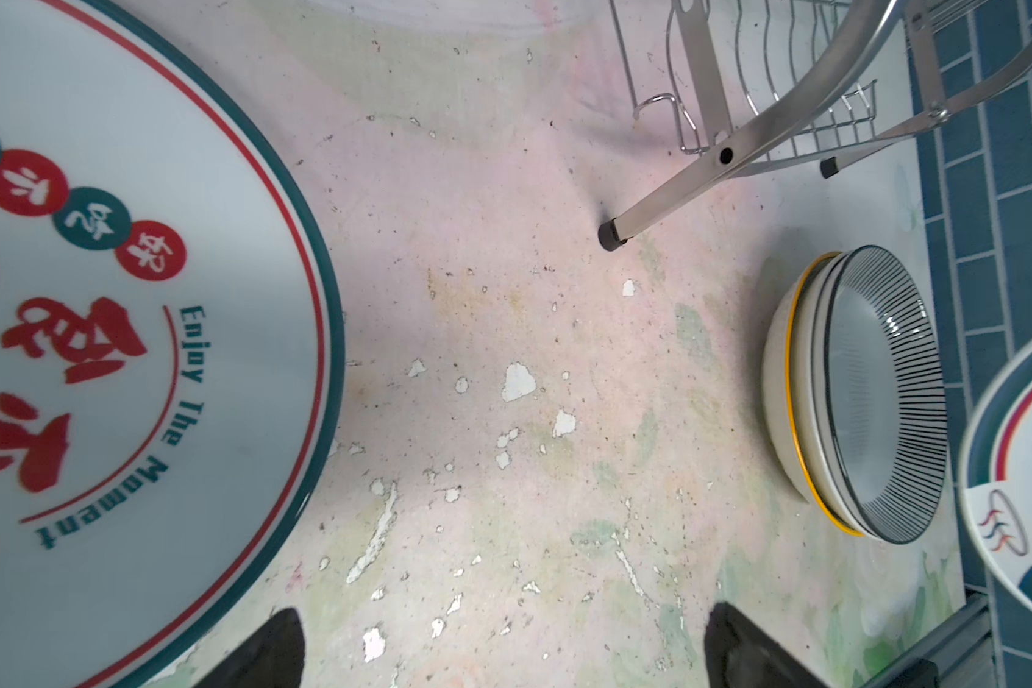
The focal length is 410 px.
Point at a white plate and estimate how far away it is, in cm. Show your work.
Position in the image: (137, 318)
Opposite edges: (137, 22), (137, 685)
Span in pixels = 685 − 22 = 663 px
Real span ≈ 19.6 cm
Distance from the camera = focal length × real span ÷ span in pixels = 410 × 19.6 ÷ 663 = 12.1 cm
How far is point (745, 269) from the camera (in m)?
0.32
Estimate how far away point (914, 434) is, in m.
0.34
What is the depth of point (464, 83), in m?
0.21
